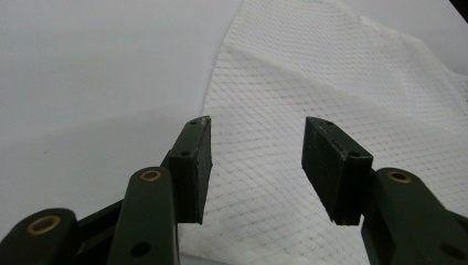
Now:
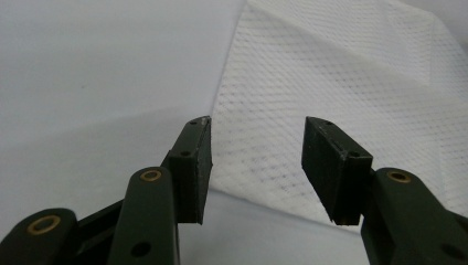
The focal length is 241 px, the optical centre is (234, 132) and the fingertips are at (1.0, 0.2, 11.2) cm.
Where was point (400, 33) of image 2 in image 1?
[385, 61]
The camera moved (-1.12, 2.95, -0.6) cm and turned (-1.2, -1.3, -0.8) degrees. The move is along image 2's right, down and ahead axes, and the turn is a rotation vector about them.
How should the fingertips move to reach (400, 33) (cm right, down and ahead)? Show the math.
Same point in image 1: (385, 61)
Lens distortion: small
Without the rotation = (385, 61) rotated by (1.2, 1.3, 0.8) degrees = (395, 57)
Shift in y = 57 - 33 = 24 px
Pixels from centre = 57 - 132 = -75 px
Depth = (focal length · move down - pixels from centre · move ahead) / shift = (241 · 2.95 - (-75) · (-0.6)) / 24 = (710.95 - 45) / 24 = 665.95 / 24 = 27.7 cm
Right of the camera ≈ 19.3 cm
Down from the camera ≈ -11.6 cm
Offset = (right, down, depth) - fingertips = (19.3, -11.6, 27.7) - (1.0, 0.2, 11.2) = (18.3, -11.8, 16.5) cm
Between the fingers? no
